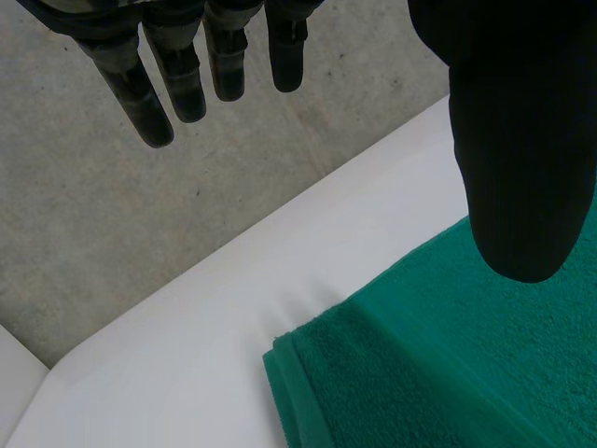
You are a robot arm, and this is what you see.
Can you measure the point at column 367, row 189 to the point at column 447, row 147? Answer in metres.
0.125
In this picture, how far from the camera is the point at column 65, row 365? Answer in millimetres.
548
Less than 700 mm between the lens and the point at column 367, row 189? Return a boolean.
true
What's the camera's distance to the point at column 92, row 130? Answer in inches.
21.7
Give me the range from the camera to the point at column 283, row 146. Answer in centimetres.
64.6
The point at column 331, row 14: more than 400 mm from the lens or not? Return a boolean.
true
